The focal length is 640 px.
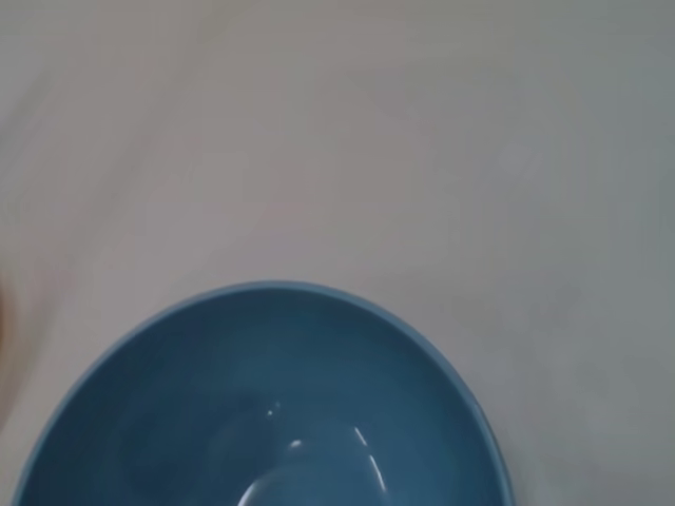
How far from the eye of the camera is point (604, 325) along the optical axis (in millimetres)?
238

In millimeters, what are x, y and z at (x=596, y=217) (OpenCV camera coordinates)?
(101, -15, 257)

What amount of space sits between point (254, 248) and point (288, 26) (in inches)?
5.19

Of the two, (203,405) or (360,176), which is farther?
(360,176)

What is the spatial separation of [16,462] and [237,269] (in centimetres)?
12.0

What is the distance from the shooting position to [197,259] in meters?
0.290

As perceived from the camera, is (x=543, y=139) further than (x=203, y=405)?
Yes

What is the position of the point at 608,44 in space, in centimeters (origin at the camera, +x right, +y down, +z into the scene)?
(12.0, -9.5, 29.3)

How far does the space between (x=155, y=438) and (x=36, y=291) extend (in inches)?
5.34

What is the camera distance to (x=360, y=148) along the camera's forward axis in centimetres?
29.7

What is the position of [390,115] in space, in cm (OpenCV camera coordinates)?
(2.2, -6.6, 30.2)

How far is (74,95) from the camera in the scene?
355 mm

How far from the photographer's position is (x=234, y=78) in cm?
33.5

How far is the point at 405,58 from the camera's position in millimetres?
315

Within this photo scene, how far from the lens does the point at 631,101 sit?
0.911ft

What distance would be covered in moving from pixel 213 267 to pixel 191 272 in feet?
0.035

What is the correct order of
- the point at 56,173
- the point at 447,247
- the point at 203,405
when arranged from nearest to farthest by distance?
the point at 203,405 → the point at 447,247 → the point at 56,173

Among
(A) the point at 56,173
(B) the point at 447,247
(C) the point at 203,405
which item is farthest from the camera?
(A) the point at 56,173

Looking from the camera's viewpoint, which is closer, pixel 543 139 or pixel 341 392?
pixel 341 392

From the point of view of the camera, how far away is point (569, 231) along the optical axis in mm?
257

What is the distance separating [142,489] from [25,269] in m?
0.153

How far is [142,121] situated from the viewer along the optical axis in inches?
13.17

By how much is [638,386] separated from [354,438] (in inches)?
4.00
